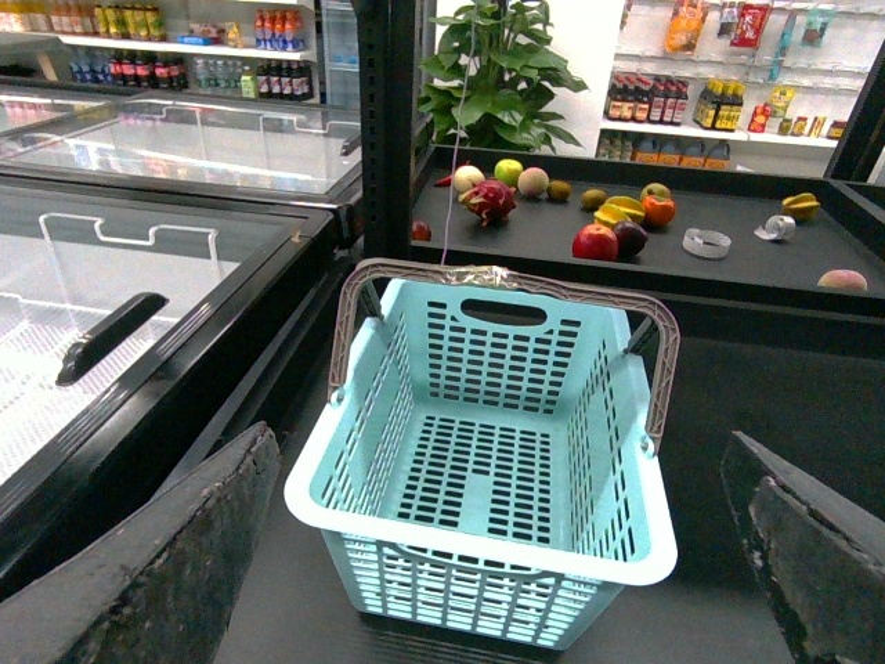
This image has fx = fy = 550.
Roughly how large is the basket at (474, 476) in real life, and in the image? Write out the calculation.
Actual size ≈ 32.9 cm
Opposite edges: (460, 630), (526, 276)
Size in the image = √((526 - 460)² + (630 - 276)²) = 360 px
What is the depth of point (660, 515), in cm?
41.1
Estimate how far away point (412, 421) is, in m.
0.776
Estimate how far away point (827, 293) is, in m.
1.024
